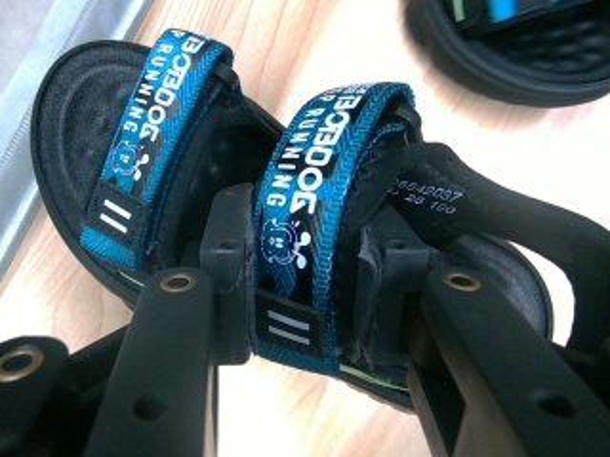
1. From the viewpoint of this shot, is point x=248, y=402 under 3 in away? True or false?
false
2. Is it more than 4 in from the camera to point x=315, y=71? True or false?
true
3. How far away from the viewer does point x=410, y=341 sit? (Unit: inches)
about 3.4 in
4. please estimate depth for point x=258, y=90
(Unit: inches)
about 8.1 in
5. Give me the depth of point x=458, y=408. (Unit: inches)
about 2.9 in
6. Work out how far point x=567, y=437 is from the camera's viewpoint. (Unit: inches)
about 2.0 in
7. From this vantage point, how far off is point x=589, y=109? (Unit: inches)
about 8.9 in
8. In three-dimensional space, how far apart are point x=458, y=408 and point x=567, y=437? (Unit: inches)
about 1.0 in
